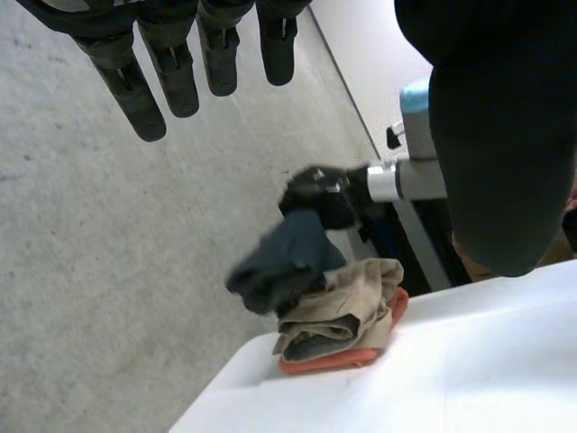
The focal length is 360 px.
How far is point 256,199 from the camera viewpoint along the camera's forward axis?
1.22 metres

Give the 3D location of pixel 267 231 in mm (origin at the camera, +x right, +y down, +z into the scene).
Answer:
(-75, 40, 1205)

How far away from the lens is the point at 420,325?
0.61 m

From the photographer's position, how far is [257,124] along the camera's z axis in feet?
4.58

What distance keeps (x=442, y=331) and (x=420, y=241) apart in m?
1.17

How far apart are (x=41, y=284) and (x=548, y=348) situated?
0.77 meters

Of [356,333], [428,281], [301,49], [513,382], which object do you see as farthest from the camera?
[301,49]

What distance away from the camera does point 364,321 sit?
1.803 ft

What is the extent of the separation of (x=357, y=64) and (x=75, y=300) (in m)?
2.28

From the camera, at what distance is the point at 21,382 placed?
54.2 cm

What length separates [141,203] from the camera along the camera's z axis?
83.7cm

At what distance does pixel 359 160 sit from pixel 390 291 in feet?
5.73

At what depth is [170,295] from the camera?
812 mm

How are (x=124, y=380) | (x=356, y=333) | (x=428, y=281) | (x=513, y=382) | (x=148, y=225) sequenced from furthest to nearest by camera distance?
(x=428, y=281)
(x=148, y=225)
(x=124, y=380)
(x=356, y=333)
(x=513, y=382)

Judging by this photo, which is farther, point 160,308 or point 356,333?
point 160,308

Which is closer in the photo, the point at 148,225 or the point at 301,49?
the point at 148,225

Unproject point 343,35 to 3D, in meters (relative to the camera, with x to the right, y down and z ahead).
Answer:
(0.364, -1.250, 2.391)

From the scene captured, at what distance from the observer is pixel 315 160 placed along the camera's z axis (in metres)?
1.73

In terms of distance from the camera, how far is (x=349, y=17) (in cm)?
234.8

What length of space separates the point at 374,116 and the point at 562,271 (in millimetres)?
2015

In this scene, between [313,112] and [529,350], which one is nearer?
[529,350]

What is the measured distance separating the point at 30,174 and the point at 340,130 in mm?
1796

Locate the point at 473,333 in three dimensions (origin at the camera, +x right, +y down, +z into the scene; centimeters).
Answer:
(27.5, 17.0, 52.5)
